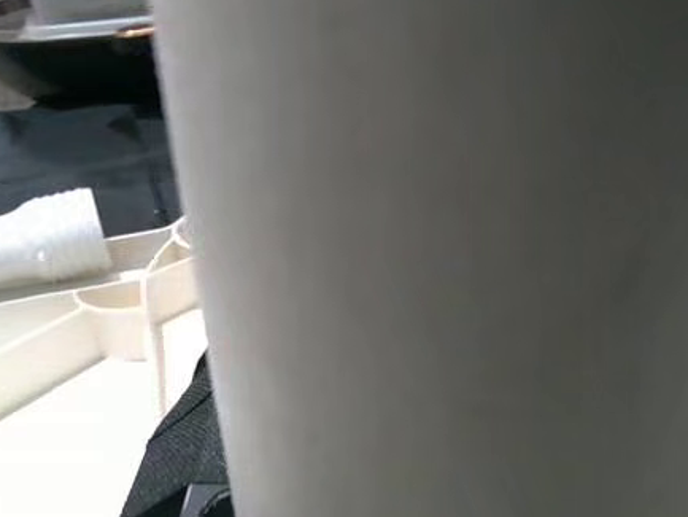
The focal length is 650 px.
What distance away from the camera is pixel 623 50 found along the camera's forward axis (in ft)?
0.123

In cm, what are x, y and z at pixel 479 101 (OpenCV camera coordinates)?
(0.9, -1.0, 4.0)

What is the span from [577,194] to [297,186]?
19 millimetres

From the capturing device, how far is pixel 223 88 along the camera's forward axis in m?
0.045

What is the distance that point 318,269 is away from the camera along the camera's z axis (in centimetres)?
4.8

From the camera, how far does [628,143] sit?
0.130 ft

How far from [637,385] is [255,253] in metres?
0.031

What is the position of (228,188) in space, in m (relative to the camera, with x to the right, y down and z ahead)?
(-0.009, -0.005, 0.049)

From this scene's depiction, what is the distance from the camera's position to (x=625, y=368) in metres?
0.048

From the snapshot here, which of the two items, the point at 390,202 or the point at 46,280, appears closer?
the point at 390,202

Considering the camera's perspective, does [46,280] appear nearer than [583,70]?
No

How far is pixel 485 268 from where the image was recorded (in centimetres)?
4.4

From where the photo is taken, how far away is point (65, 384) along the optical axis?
0.316m

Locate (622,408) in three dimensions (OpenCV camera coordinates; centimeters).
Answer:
(2.2, 1.2, 5.0)

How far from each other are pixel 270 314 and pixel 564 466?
0.027m

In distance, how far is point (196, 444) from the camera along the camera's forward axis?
7.2cm

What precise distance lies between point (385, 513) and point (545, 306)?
0.026 metres

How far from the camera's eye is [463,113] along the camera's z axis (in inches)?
1.59

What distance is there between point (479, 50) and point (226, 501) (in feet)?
0.168
